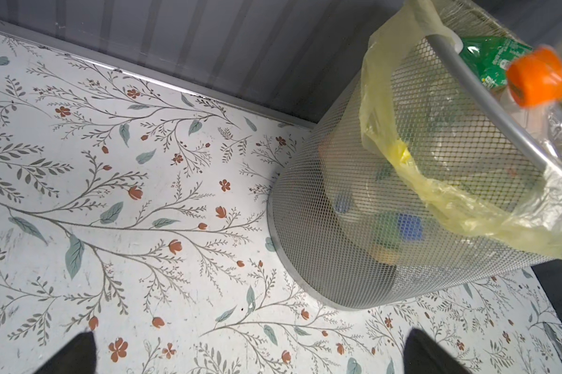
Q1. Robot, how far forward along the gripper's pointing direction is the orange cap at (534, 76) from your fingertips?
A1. 0.166 m along the approach axis.

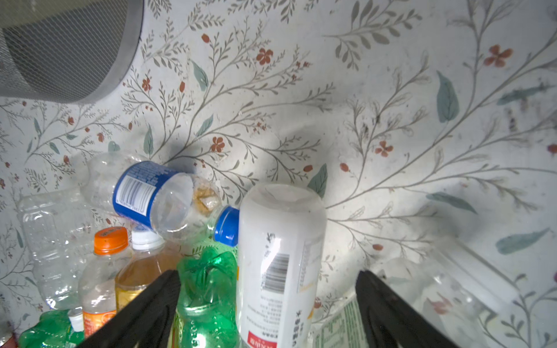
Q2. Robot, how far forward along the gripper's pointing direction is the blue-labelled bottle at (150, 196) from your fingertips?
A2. 0.076 m along the approach axis.

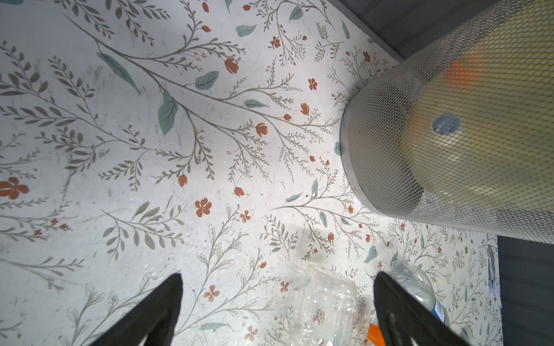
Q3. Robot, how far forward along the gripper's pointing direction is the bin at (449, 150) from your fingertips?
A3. 0.119 m along the approach axis.

